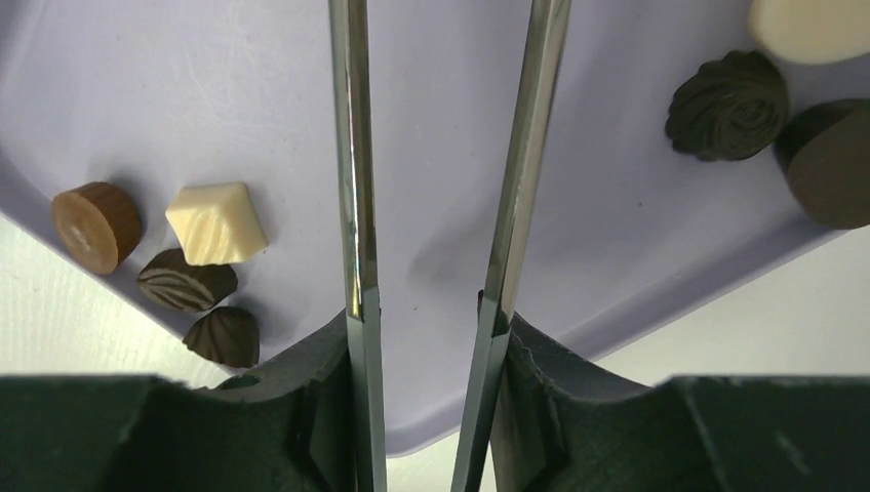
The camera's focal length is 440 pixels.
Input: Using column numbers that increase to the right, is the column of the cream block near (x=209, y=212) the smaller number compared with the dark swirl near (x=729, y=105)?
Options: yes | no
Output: yes
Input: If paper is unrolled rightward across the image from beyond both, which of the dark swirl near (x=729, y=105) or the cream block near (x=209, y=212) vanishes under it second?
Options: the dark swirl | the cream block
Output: the dark swirl
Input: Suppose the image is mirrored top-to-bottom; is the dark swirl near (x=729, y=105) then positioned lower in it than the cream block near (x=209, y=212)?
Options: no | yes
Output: yes
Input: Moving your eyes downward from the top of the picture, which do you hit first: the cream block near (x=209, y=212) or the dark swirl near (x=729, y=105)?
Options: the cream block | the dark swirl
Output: the dark swirl
